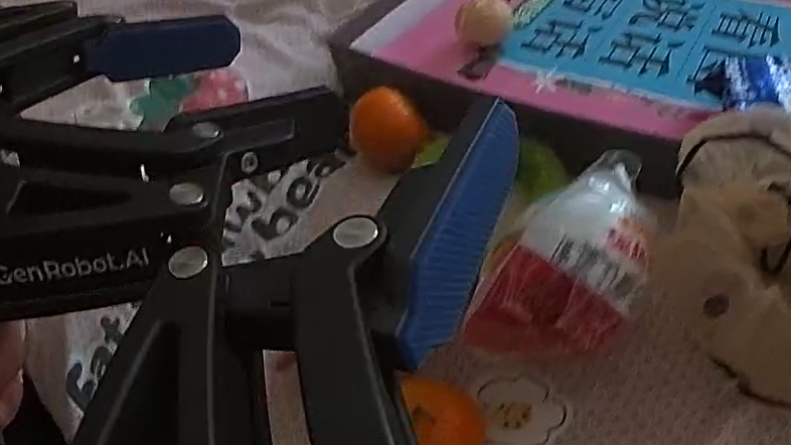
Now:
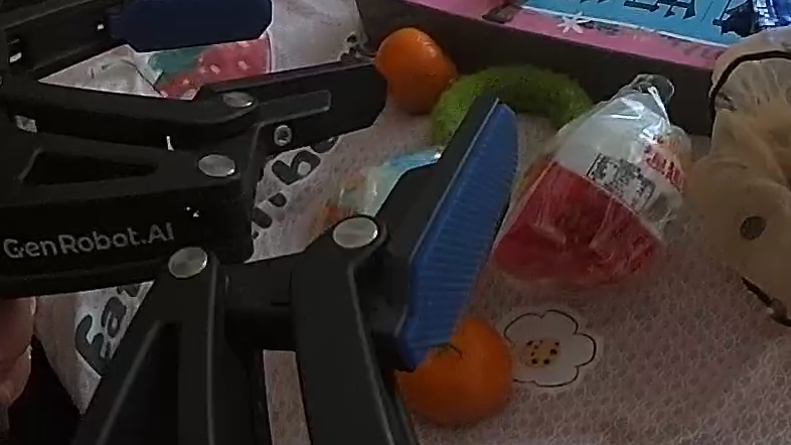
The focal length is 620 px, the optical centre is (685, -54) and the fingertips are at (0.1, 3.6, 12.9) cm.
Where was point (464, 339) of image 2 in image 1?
[438, 403]
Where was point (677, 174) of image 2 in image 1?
[642, 253]
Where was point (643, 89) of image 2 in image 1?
[610, 166]
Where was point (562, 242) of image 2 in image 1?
[529, 319]
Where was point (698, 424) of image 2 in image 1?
out of view
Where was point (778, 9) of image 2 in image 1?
[751, 73]
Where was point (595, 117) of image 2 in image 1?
[561, 198]
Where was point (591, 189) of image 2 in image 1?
[555, 272]
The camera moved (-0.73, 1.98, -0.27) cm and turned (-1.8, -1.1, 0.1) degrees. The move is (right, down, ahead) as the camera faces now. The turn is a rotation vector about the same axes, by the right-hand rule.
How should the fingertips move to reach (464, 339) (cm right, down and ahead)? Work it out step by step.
In image 1: (438, 403)
Lens distortion: too large to triangulate
Estimated depth ≈ 14.5 cm
Right of the camera ≈ -6.4 cm
Down from the camera ≈ 11.4 cm
From the fingertips = (right, down, depth) − fingertips = (-6.4, 11.4, 14.5) − (0.1, 3.6, 12.9) = (-6.5, 7.8, 1.6) cm
Is that point where the fingertips would close? no
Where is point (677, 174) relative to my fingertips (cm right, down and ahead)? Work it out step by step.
In image 1: (642, 253)
Lens distortion: too large to triangulate
Estimated depth ≈ 18.2 cm
Right of the camera ≈ -0.3 cm
Down from the camera ≈ 7.0 cm
From the fingertips = (right, down, depth) − fingertips = (-0.3, 7.0, 18.2) − (0.1, 3.6, 12.9) = (-0.4, 3.4, 5.3) cm
Is that point where the fingertips would close? no
